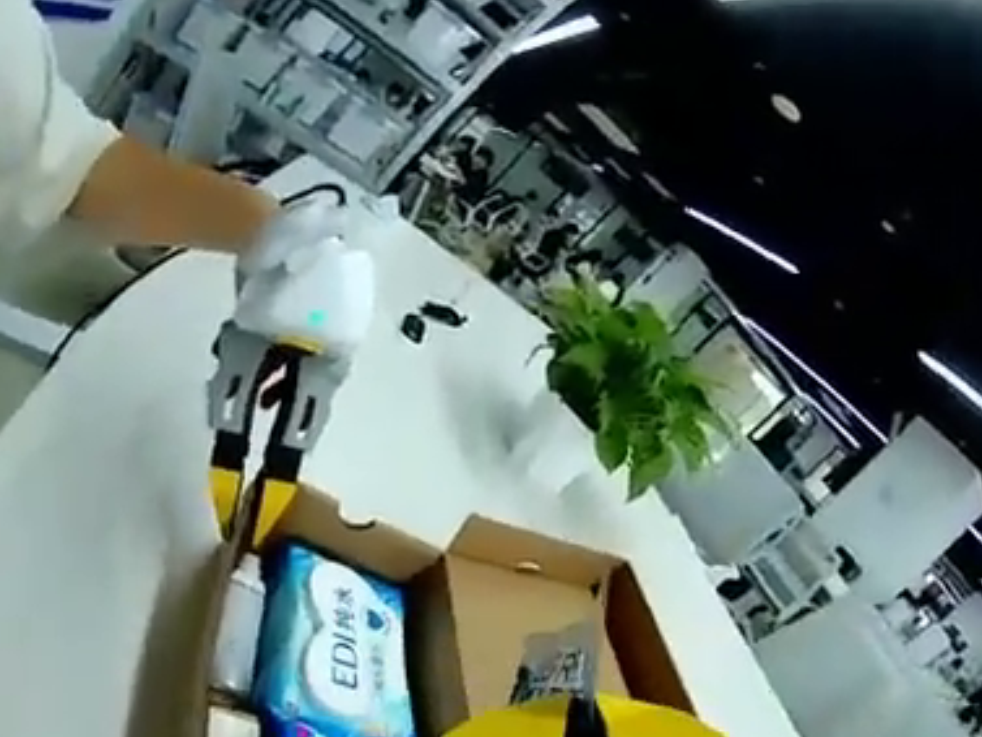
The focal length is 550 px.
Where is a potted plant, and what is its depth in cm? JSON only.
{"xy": [616, 373], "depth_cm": 81.0}
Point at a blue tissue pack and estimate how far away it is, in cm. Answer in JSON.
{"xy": [332, 623], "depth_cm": 31.3}
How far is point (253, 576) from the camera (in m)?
0.326
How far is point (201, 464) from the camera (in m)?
0.395
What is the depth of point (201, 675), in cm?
23.3
